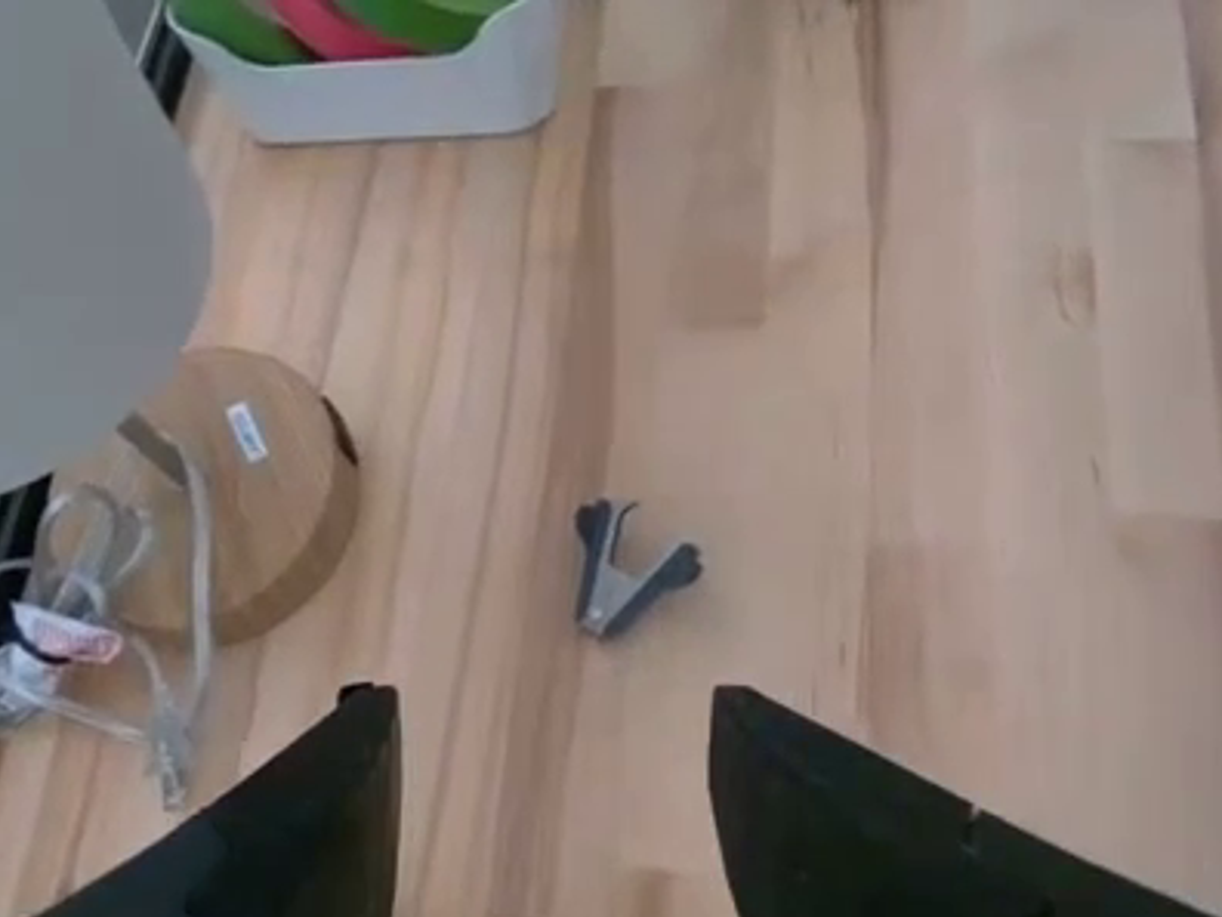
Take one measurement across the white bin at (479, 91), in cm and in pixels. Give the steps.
Physical span ≈ 18.0 cm
Edges: (212, 76), (557, 69)
Span in the image = √((557 − 212)² + (76 − 69)²) = 345 px
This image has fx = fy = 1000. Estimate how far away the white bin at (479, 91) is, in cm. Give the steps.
Distance from the camera = focal length × physical span ÷ span in the image = 1000 × 18.0 ÷ 345 = 52.2 cm
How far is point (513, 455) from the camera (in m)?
0.460
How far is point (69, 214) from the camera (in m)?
0.261
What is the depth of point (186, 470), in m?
0.433
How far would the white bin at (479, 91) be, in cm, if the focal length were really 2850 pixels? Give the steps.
Distance from the camera = focal length × physical span ÷ span in the image = 2850 × 18.0 ÷ 345 = 148.7 cm
